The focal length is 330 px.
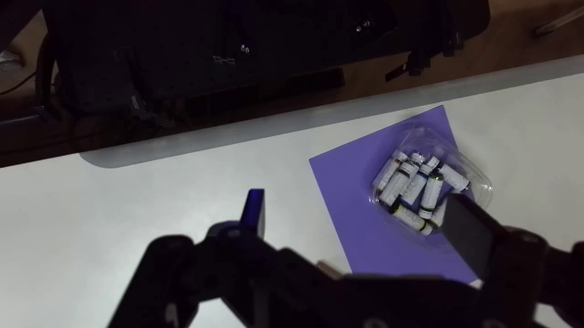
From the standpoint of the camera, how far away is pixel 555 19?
144.2cm

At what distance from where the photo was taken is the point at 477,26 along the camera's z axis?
65.1 centimetres

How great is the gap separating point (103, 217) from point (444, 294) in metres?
0.557

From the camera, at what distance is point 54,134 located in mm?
1232

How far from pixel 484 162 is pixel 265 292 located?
2.049 feet

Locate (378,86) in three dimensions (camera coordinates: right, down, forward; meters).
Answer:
(0.340, -0.320, 1.353)

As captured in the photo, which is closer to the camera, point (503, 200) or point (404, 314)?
point (404, 314)

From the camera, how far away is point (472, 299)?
0.080 metres

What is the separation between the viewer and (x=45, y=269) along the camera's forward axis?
0.521 m

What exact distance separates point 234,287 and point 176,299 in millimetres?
31

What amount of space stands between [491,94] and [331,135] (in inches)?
11.84

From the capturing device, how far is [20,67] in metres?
1.310

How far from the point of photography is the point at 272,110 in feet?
4.239

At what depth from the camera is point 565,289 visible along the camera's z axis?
0.370 ft

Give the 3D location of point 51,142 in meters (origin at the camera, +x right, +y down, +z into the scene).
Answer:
(-0.890, -0.084, 1.232)

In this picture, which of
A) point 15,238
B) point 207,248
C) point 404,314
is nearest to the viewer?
point 404,314

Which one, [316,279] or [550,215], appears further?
[550,215]

